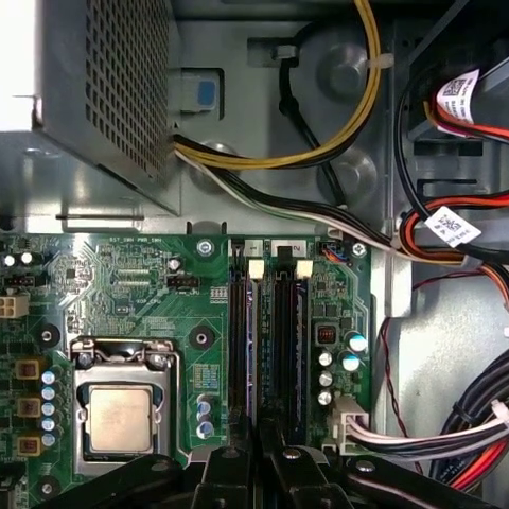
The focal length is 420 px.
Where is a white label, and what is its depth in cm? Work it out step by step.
Position in the image: (445, 223)
Endpoints: (433, 214), (468, 241)
Apparent span = sqrt((468 - 433)^2 + (241 - 214)^2) = 44 px
Actual span ≈ 1.3 cm
Distance from the camera = focal length * actual span / apparent span = 420 * 1.3 / 44 = 12.4 cm
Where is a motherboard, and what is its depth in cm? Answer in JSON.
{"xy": [54, 360], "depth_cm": 20.2}
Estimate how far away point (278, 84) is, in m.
0.209
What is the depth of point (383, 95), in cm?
20.6
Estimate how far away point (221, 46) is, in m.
0.210
